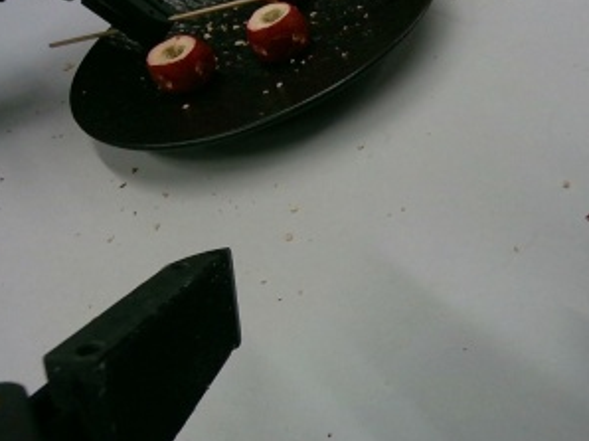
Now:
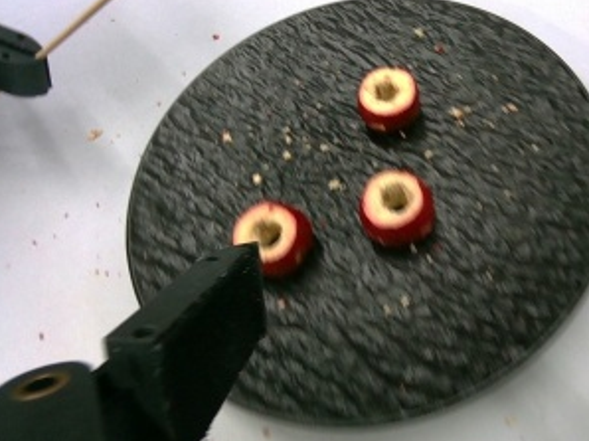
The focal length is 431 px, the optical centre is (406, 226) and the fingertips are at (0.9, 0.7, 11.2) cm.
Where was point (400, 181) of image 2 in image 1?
[276, 7]
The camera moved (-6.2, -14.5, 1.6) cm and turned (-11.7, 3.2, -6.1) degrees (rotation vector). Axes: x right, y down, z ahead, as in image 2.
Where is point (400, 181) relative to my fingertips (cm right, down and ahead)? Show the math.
In image 1: (276, 7)
Lens distortion: small
With the camera's turn undone = (276, 7) rotated by (11.7, -3.2, 6.1) degrees = (261, -141)
Parallax in y = -141 - 181 = -322 px
Pixels from centre = -141 - 226 = -367 px
Depth = (focal length * move down - pixels from centre * move ahead) / parallax = (431 * (-14.5) - (-367) * 1.6) / (-322) = (-6249.5 - (-587.2)) / (-322) = -5662.3 / (-322) = 17.6 cm
Right of the camera = (x - centre x) * depth / focal length = (400 - 406) * 17.6 / 431 = -0.2 cm
Down from the camera = (y - centre y) * depth / focal length = (181 - 226) * 17.6 / 431 = -1.8 cm
Offset = (right, down, depth) - fingertips = (-0.2, -1.8, 17.6) - (0.9, 0.7, 11.2) = (-1.1, -2.5, 6.4) cm
Would the fingertips close on that exact spot? no
